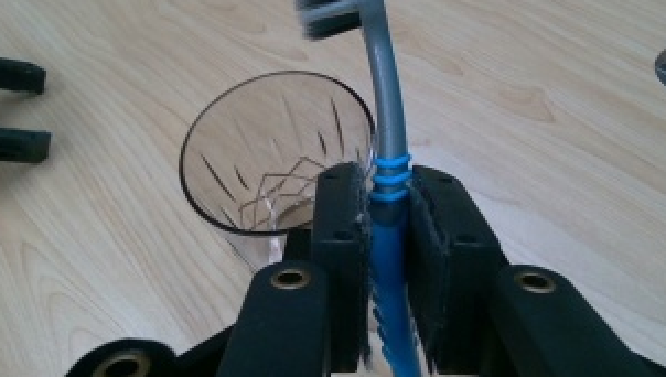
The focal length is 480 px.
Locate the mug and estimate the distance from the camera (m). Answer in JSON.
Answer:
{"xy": [270, 164], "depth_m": 0.245}

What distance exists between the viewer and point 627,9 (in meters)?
0.329

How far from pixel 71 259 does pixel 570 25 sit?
0.362 meters

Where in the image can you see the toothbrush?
(380, 135)

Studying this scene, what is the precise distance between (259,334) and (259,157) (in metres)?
0.180

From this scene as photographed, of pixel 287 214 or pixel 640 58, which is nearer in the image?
pixel 287 214

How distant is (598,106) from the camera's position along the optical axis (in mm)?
291

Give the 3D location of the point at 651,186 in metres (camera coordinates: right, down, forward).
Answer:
(0.176, -0.001, 0.259)

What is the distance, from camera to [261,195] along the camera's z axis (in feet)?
0.844

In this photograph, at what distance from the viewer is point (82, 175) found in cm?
32.6

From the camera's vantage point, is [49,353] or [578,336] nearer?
[578,336]

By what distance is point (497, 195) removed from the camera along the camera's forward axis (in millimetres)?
270

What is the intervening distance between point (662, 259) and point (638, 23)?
17.6 cm

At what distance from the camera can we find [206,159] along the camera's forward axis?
0.203 m

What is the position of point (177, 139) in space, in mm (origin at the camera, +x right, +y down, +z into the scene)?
(-106, -33, 329)

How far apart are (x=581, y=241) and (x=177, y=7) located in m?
0.354

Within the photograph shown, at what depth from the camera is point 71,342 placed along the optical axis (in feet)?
0.863

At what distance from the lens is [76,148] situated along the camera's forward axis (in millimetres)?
340

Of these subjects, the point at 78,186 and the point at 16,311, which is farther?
the point at 78,186
